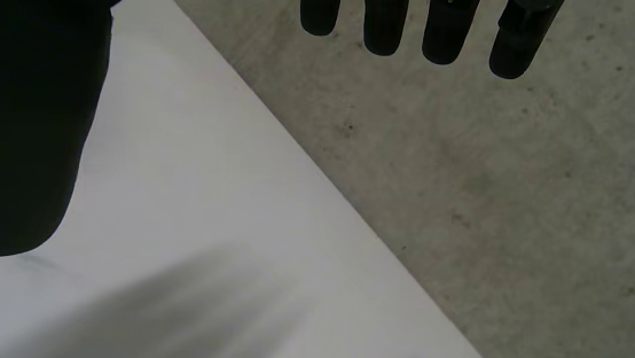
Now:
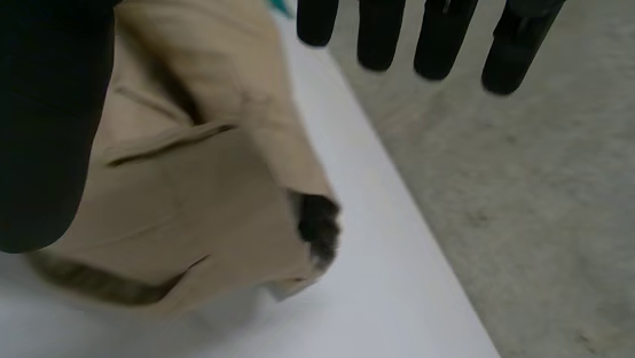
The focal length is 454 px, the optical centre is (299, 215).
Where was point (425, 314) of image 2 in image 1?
[310, 226]
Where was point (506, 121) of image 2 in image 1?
[351, 26]
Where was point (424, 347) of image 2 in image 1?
[313, 254]
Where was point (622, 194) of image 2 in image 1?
[465, 75]
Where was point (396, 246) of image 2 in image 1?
[268, 167]
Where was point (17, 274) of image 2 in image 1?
out of view
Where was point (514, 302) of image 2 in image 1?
[394, 200]
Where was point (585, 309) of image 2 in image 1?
[454, 189]
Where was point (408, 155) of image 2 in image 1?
[267, 81]
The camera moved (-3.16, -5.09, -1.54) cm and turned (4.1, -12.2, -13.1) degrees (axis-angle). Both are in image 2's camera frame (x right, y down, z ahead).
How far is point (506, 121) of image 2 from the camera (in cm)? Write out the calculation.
Match in image 1: (351, 26)
Lens distortion: small
Without the rotation = (351, 26) rotated by (-4.1, 12.2, 13.1) degrees = (490, 81)
Shift in y = 81 − 121 = -40 px
Pixels from centre = 81 − 215 = -134 px
Depth = (focal length × move down − pixels from centre × move ahead) ÷ shift = (454 × (-5.09) − (-134) × (-1.54)) ÷ (-40) = (-2310.86 − 206.36) ÷ (-40) = -2517.22 ÷ (-40) = 62.9 cm
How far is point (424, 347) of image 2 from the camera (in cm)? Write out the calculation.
Match in image 1: (313, 254)
Lens distortion: small
Without the rotation = (313, 254) rotated by (-4.1, 12.2, 13.1) degrees = (398, 302)
Shift in y = 302 − 347 = -45 px
Pixels from centre = 302 − 215 = 87 px
Depth = (focal length × move down − pixels from centre × move ahead) ÷ shift = (454 × (-5.09) − 87 × (-1.54)) ÷ (-45) = (-2310.86 − (-133.98)) ÷ (-45) = -2176.88 ÷ (-45) = 48.4 cm
